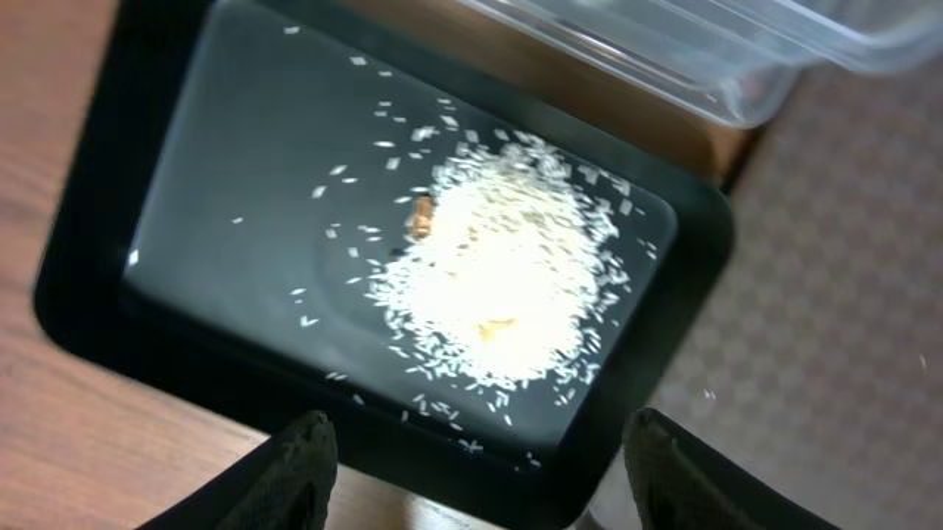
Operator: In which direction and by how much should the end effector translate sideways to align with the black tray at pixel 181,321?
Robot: Left 6.1 inches.
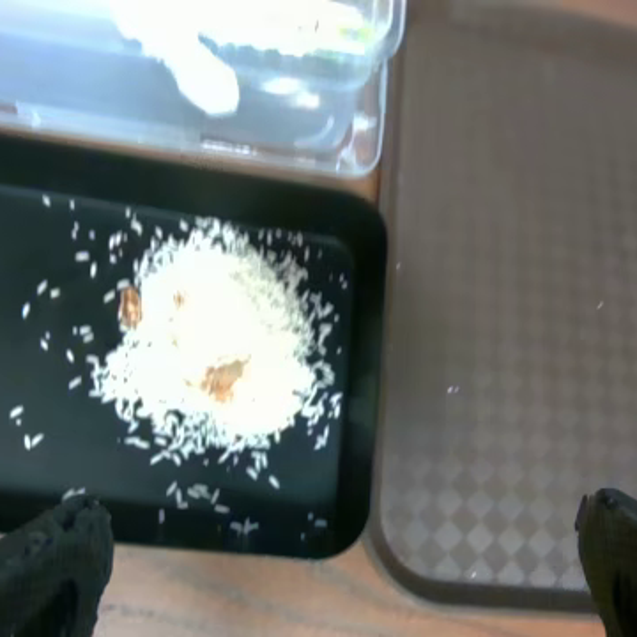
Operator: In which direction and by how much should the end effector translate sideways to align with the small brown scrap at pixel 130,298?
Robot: Left 4.4 inches.
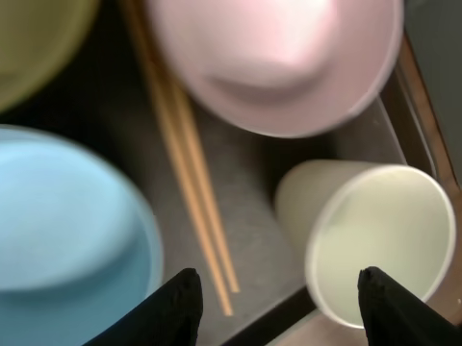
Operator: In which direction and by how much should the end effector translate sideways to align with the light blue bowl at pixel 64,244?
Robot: Left 4.7 inches.
